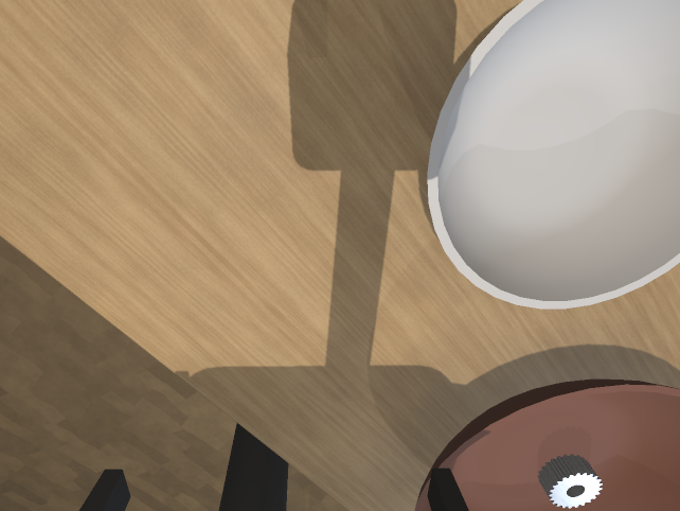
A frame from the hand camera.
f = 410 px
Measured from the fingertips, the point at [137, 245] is 9.8 centimeters away.
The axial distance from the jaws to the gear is 4.8 centimeters.
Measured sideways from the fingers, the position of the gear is 13.0 centimeters right.
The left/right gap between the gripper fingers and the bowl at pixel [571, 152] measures 9.7 centimeters right.
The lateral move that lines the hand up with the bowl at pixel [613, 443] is 15.5 centimeters right.
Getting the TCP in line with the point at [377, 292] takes 3.6 centimeters right and 3.0 centimeters up.
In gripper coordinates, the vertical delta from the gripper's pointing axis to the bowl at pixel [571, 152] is 8.4 centimeters up.
